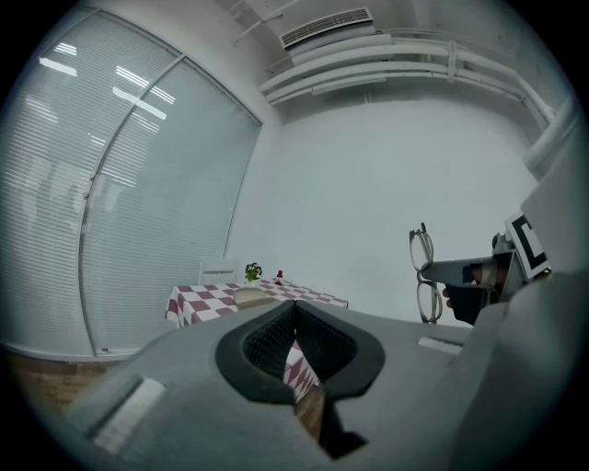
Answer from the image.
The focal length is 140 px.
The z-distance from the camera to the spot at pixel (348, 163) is 104.3 centimetres.
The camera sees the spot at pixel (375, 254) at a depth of 84.1 centimetres.
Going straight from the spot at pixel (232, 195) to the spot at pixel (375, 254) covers 125.1 centimetres.
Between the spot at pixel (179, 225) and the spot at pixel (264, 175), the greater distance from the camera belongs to the spot at pixel (264, 175).
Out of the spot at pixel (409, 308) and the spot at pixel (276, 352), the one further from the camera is the spot at pixel (409, 308).
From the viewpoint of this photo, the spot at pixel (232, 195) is 118.0 centimetres away.
